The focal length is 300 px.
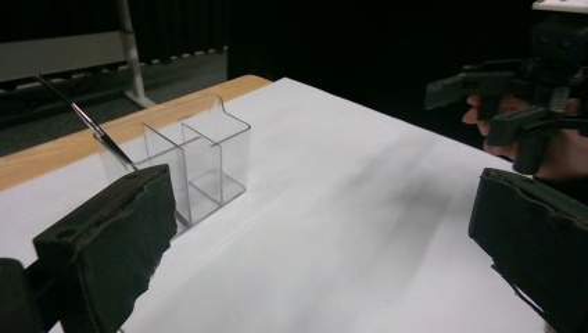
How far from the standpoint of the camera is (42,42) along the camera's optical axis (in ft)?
4.229

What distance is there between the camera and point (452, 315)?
26.2cm

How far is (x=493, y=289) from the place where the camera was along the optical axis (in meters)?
0.289

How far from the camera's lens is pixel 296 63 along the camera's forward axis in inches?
52.72

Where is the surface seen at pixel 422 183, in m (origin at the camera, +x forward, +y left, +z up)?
(0.413, -0.179, -0.024)

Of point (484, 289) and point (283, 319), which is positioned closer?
point (283, 319)

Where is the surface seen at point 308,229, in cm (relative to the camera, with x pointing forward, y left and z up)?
(32.1, -1.7, -6.8)

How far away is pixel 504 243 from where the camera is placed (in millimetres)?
76

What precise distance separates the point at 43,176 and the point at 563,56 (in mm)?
529

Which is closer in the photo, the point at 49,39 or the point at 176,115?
the point at 176,115

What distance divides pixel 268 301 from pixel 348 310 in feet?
0.225

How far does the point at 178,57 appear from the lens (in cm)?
232.5

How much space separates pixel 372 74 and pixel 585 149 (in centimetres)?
86.0

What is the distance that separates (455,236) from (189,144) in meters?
0.303

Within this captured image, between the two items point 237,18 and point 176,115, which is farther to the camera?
point 237,18

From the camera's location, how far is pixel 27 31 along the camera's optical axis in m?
1.459

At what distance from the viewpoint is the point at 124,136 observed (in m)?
0.258
